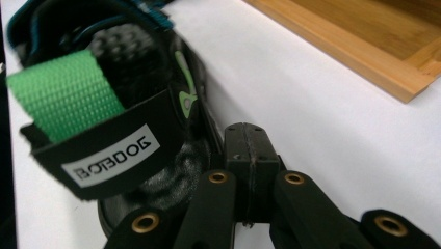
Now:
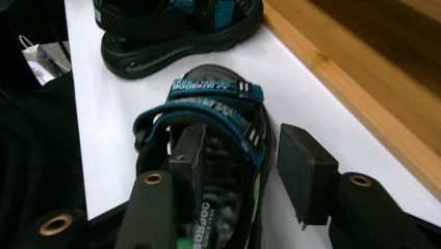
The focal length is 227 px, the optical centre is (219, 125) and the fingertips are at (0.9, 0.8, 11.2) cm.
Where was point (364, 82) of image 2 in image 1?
[305, 3]
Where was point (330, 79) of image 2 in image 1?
[269, 5]
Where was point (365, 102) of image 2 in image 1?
[306, 18]
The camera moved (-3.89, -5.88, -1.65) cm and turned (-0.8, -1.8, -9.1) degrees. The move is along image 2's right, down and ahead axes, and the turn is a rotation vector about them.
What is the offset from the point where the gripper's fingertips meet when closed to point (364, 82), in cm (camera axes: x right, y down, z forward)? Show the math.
Same point in image 1: (305, 3)
Lens distortion: small
Corrected for the turn = (305, 3) rotated by (0.8, 1.8, 9.1) degrees = (333, 13)
Shift in y = 13 - 82 = -69 px
Pixels from centre = 13 - 125 = -112 px
Depth = (focal length * move down - pixels from centre * move ahead) / shift = (227 * (-5.88) - (-112) * (-1.65)) / (-69) = (-1334.76 - 184.8) / (-69) = -1519.56 / (-69) = 22.0 cm
Right of the camera ≈ 14.2 cm
Down from the camera ≈ -4.2 cm
Offset = (right, down, depth) - fingertips = (14.2, -4.2, 22.0) - (0.9, 0.8, 11.2) = (13.3, -5.0, 10.8) cm
Between the fingers? no
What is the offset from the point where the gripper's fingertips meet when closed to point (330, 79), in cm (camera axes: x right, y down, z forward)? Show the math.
Same point in image 1: (269, 5)
Lens distortion: small
Corrected for the turn = (269, 5) rotated by (0.8, 1.8, 9.1) degrees = (296, 10)
Shift in y = 10 - 79 = -69 px
Pixels from centre = 10 - 125 = -115 px
Depth = (focal length * move down - pixels from centre * move ahead) / shift = (227 * (-5.88) - (-115) * (-1.65)) / (-69) = (-1334.76 - 189.75) / (-69) = -1524.51 / (-69) = 22.1 cm
Right of the camera = (x - centre x) * depth / focal length = (330 - 219) * 22.1 / 227 = 10.8 cm
Down from the camera = (y - centre y) * depth / focal length = (79 - 125) * 22.1 / 227 = -4.5 cm
Offset = (right, down, depth) - fingertips = (10.8, -4.5, 22.1) - (0.9, 0.8, 11.2) = (9.9, -5.3, 10.9) cm
Between the fingers? no
